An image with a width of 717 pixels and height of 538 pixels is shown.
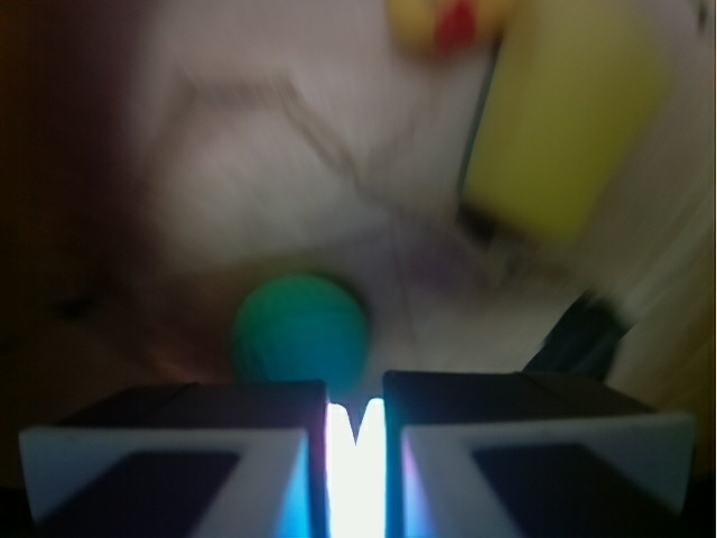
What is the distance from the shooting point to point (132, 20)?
0.332 ft

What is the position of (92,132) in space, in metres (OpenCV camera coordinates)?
(-0.081, -0.046, 0.115)

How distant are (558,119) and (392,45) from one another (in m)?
0.050

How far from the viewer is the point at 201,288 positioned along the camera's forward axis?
5.26 inches

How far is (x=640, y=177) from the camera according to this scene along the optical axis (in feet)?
0.367

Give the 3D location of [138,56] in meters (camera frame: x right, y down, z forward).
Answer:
(-0.061, -0.066, 0.106)

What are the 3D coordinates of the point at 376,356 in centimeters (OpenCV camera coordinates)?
(1.4, 3.1, 13.8)

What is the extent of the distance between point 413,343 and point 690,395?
0.122 metres

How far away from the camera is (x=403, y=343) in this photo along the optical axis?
0.446ft

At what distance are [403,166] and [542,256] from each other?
56 millimetres

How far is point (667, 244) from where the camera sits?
117 millimetres

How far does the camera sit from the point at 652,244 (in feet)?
0.386

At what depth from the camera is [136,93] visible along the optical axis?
11.1cm

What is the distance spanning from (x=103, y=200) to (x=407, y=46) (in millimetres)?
110

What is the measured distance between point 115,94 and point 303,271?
0.082m

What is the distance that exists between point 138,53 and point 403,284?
0.111 meters

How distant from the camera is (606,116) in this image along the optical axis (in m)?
0.088

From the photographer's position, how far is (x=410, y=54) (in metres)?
0.104
